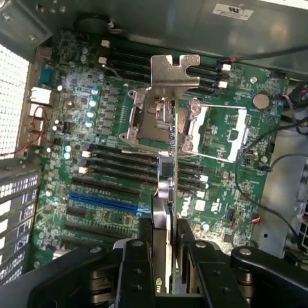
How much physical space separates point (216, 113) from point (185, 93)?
0.046 metres

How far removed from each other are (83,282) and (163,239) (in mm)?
52

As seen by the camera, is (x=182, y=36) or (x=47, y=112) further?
(x=47, y=112)

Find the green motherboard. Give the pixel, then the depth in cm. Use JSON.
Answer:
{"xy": [231, 192], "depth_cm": 32.6}

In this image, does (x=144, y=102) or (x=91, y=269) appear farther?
(x=144, y=102)

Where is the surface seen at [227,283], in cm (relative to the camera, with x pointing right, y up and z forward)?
(2.3, -4.0, 7.8)

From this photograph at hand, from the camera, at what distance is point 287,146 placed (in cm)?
33.4

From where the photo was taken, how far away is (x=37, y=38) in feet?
0.830

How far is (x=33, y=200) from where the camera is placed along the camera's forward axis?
31.5 cm

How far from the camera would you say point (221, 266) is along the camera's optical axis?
8.9 cm

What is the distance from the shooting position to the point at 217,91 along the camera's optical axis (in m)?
0.308

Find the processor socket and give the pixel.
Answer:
(153, 118)

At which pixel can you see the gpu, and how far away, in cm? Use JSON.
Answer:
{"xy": [167, 179], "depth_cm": 14.9}

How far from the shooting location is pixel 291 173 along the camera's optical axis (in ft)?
1.109

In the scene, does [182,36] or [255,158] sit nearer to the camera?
[182,36]

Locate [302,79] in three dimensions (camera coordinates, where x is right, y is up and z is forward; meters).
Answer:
(0.184, 0.093, 0.318)

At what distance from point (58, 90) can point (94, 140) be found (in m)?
0.077

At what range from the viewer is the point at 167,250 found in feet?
0.448

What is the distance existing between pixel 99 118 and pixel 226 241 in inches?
8.93

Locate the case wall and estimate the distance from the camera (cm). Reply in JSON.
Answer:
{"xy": [151, 25], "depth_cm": 26.9}

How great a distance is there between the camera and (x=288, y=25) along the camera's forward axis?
0.215 m
